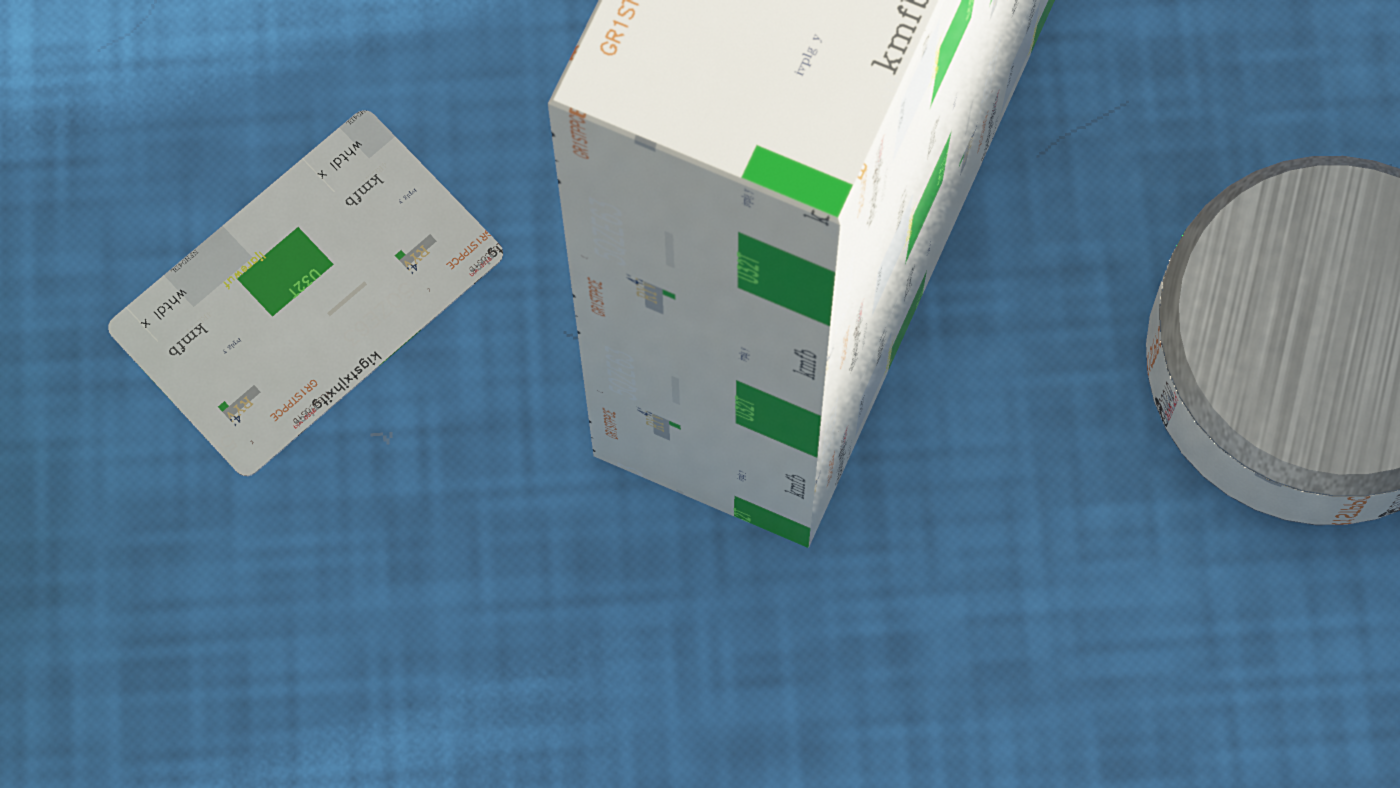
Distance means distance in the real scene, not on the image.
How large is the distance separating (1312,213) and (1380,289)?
0.024 m

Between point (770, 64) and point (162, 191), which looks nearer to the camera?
point (770, 64)

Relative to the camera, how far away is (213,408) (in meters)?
0.825

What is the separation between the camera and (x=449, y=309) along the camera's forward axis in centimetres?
83.3

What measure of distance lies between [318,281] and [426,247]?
0.092ft

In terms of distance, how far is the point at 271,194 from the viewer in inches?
33.12

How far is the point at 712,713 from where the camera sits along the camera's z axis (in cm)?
80.3

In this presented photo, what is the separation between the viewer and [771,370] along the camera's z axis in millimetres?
693

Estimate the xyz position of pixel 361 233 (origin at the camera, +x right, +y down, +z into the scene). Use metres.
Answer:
(-0.084, -0.040, 0.838)

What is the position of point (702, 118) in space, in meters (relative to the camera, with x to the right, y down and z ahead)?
(0.000, -0.049, 0.601)

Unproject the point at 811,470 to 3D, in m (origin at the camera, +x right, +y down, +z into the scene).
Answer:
(0.025, 0.017, 0.749)

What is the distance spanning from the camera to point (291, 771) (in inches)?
31.46

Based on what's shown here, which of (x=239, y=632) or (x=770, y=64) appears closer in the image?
(x=770, y=64)

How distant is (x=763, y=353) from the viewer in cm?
68.5

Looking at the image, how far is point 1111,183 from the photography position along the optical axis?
842mm

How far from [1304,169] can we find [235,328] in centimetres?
26.3

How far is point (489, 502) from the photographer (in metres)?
0.818

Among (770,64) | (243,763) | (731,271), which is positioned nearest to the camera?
(770,64)

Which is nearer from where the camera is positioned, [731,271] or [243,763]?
[731,271]

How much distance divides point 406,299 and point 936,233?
0.440ft

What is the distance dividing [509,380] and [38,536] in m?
0.120

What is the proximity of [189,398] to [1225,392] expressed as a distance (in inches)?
9.88

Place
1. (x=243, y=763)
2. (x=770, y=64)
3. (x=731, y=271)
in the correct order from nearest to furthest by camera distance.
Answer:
1. (x=770, y=64)
2. (x=731, y=271)
3. (x=243, y=763)
